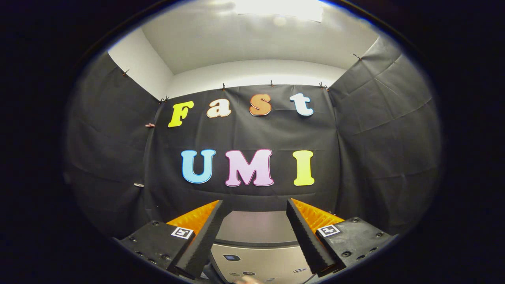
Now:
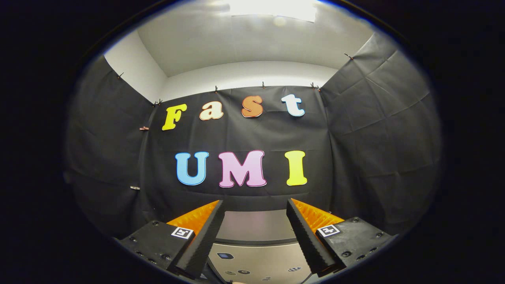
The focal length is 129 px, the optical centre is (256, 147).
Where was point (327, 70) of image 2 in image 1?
[335, 69]
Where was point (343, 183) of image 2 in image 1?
[350, 184]
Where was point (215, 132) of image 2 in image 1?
[222, 130]
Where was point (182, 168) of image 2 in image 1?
[188, 166]
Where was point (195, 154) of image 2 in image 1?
[202, 152]
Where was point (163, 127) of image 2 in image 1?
[169, 124]
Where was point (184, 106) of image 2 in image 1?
[190, 103]
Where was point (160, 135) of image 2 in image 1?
[166, 132]
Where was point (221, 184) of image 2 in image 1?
[228, 182]
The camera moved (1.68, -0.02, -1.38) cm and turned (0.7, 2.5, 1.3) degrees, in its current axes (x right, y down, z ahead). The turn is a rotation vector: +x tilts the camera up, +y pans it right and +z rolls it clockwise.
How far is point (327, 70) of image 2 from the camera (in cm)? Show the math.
In image 1: (335, 69)
Lens distortion: too large to triangulate
Depth ≈ 200.4 cm
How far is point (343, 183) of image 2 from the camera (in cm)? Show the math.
In image 1: (350, 184)
Lens distortion: too large to triangulate
Depth ≈ 78.4 cm
